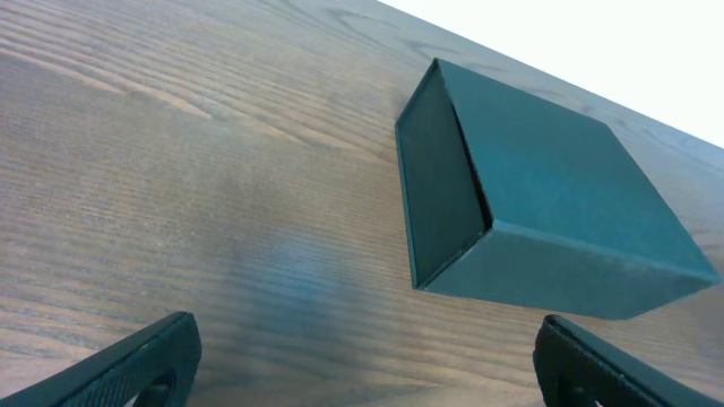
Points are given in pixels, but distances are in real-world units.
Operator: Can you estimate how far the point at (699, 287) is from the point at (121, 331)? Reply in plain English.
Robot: Measured in 3D, the distance from the point at (121, 331) to the point at (699, 287) is 37.3 cm.
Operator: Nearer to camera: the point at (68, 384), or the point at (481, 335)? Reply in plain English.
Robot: Comparing how far the point at (68, 384) and the point at (481, 335) are from the camera, the nearer is the point at (68, 384).
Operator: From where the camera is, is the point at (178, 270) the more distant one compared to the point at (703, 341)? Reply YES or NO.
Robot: NO
